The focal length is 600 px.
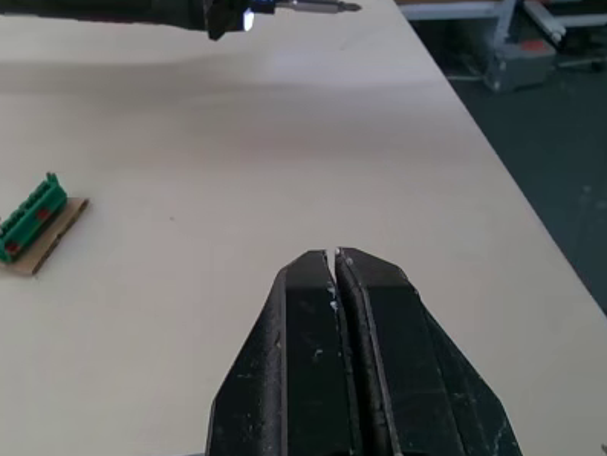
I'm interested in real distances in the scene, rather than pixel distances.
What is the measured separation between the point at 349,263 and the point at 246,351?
0.066 ft

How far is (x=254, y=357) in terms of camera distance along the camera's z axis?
7.4 centimetres

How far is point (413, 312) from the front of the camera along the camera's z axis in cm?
7.5

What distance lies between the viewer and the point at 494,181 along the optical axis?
322mm

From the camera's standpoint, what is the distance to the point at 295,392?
0.065m

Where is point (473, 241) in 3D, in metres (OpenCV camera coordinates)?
(0.081, 0.006, 0.291)

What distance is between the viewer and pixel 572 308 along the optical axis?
26.7 centimetres

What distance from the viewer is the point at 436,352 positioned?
0.070 m

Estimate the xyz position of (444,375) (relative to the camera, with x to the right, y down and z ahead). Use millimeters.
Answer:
(16, 16, 68)

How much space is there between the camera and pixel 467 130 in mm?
354

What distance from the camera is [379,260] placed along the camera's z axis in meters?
0.088

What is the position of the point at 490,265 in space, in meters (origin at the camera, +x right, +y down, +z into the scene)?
(0.086, 0.017, 0.281)

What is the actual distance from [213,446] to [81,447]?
172 mm

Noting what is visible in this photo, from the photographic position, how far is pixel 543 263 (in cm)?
28.3
